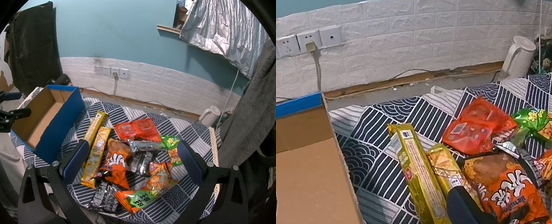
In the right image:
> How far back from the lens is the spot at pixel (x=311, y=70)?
0.876 metres
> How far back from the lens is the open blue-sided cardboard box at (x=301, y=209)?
0.308 metres
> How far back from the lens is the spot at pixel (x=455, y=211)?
0.102 metres
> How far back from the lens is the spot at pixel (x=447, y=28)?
0.962 metres
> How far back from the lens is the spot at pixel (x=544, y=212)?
0.299 metres
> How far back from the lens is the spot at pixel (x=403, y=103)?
0.457 metres
